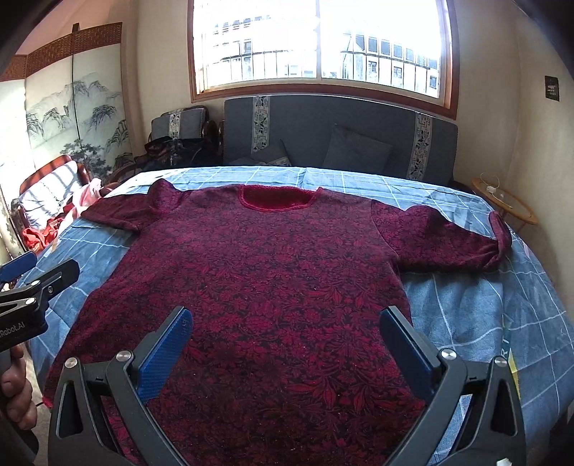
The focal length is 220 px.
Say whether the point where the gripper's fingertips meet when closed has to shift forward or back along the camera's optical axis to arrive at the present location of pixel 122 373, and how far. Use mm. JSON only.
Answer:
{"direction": "back", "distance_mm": 79}

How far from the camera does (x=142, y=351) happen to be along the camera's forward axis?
0.067 m

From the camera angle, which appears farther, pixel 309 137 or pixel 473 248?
pixel 309 137

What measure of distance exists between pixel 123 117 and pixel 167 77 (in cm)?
54.4

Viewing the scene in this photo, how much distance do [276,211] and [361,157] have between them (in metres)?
0.923

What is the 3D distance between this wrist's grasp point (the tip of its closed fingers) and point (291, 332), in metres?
0.077

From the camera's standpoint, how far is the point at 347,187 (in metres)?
0.510

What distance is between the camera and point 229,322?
7.75 inches

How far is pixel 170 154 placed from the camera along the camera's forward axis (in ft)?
3.210

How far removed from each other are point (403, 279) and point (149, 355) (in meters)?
0.295

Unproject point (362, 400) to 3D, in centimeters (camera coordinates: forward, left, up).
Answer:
(13.4, -6.0, -12.4)

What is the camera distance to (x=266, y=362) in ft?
0.536

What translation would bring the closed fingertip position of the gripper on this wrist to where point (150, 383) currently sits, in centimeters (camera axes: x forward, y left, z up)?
(-6.9, 5.3, -1.7)

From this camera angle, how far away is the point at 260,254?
0.975 ft

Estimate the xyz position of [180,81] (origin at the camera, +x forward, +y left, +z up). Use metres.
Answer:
(1.283, 0.855, 1.315)

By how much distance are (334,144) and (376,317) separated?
45.35 inches

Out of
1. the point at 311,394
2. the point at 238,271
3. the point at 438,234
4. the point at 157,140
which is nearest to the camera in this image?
the point at 311,394

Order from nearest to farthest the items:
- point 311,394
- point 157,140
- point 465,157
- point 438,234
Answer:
point 311,394 → point 438,234 → point 465,157 → point 157,140

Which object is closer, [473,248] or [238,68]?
[473,248]

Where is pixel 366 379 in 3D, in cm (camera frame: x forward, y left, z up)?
(14.8, -6.6, -11.2)

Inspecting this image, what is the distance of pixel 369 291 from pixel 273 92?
149.8 centimetres

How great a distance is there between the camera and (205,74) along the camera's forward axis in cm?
131.7

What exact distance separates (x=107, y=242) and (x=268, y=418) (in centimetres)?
44.5

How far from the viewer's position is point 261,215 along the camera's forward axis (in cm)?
39.1

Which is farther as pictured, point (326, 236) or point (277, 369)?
point (326, 236)

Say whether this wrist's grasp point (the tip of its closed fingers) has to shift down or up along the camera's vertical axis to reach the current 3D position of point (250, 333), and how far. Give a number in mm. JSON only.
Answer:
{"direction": "down", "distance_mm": 46}

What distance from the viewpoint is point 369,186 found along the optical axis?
51.9 cm
